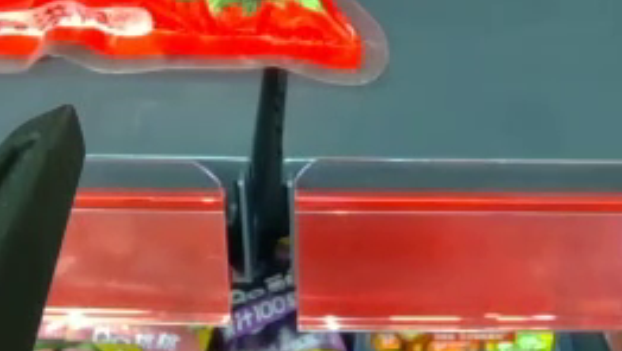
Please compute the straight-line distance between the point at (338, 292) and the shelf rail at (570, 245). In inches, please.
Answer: 2.6 inches
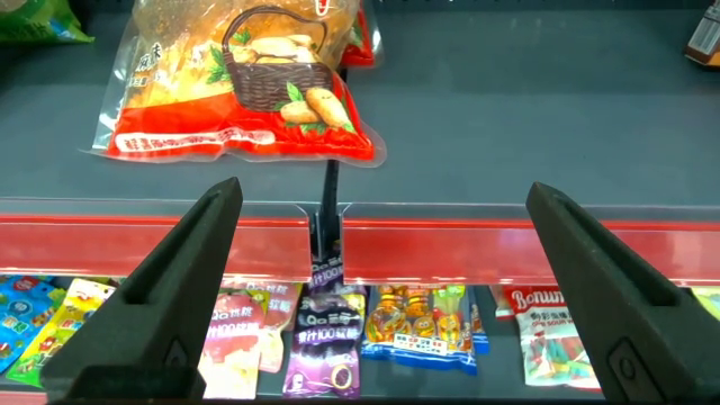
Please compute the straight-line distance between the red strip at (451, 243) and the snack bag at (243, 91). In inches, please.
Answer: 6.3 inches
